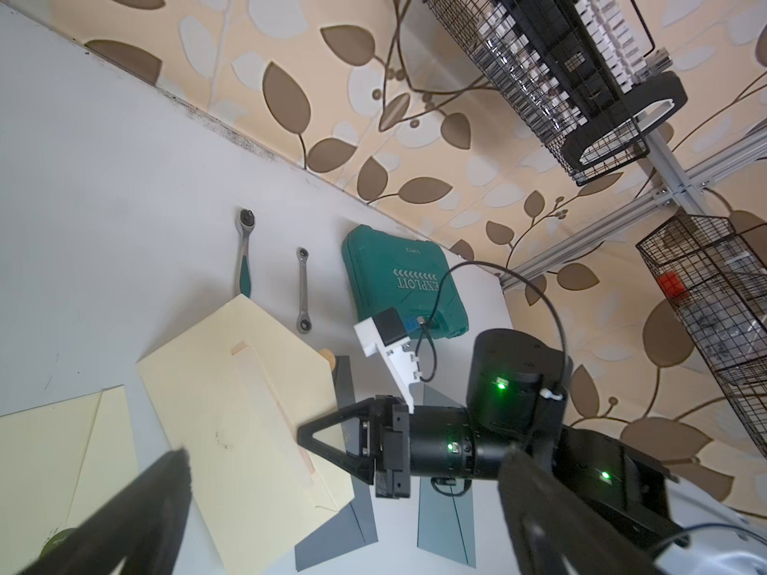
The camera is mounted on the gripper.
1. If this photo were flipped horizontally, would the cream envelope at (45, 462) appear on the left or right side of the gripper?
right
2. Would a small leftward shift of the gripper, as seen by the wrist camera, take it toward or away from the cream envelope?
toward
